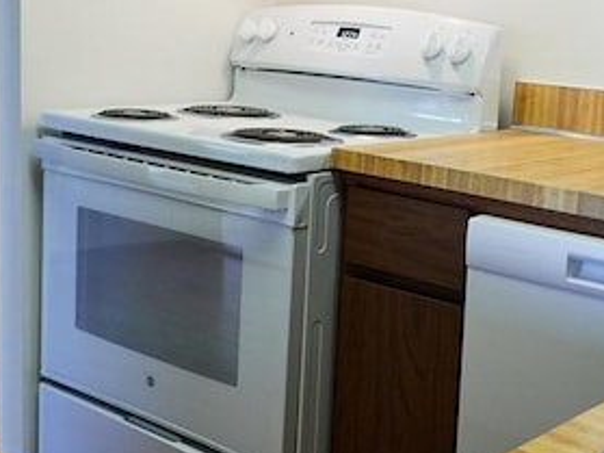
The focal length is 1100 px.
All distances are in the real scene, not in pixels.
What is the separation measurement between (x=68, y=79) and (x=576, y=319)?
1309 millimetres

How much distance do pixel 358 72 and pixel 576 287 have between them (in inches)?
38.6

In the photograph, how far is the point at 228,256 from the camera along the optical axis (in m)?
2.12

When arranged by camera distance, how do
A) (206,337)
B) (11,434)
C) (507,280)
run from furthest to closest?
(11,434)
(206,337)
(507,280)

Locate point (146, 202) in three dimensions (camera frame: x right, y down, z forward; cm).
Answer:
(-31, -5, 224)

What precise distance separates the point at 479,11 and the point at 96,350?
3.78 feet

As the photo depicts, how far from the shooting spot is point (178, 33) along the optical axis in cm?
269

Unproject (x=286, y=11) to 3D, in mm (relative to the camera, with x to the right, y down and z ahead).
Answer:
(-38, -535, 2731)

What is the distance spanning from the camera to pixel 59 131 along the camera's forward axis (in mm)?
2423

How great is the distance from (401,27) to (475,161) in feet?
2.05

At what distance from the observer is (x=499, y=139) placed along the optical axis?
2289 millimetres

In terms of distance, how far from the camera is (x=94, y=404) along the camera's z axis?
2450 mm

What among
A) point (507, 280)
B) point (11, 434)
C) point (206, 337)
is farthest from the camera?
point (11, 434)

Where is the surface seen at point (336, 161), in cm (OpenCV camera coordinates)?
(6, -12, 204)

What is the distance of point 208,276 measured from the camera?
2.17 m

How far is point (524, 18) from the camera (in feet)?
8.04

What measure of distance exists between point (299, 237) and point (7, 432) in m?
1.03

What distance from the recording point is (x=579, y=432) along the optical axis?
768 mm

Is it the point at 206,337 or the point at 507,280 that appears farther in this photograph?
the point at 206,337

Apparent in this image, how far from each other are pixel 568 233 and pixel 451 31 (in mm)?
798

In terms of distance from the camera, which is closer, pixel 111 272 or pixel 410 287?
pixel 410 287

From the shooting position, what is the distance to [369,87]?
2545 millimetres

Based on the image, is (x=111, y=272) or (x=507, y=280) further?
(x=111, y=272)
